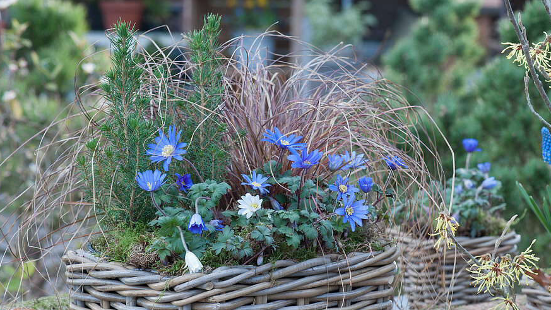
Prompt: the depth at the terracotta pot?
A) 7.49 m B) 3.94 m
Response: B

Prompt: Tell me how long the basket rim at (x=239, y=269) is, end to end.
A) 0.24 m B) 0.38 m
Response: B

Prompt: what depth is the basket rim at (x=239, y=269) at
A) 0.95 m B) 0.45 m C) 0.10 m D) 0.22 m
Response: A

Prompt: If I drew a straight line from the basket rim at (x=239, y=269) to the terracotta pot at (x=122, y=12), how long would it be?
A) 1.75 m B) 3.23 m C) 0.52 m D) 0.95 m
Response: B

